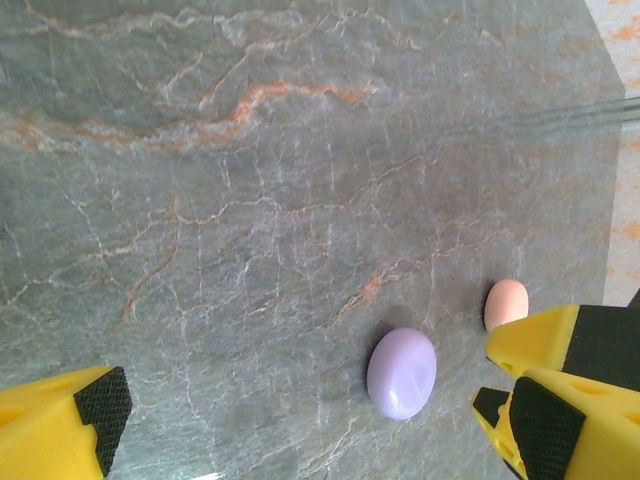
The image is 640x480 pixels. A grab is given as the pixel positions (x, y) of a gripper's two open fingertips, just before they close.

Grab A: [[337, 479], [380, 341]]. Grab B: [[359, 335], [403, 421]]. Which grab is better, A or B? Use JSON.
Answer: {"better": "B", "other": "finger_hits_object"}

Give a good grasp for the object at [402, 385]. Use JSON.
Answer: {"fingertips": [[372, 433], [409, 308]]}

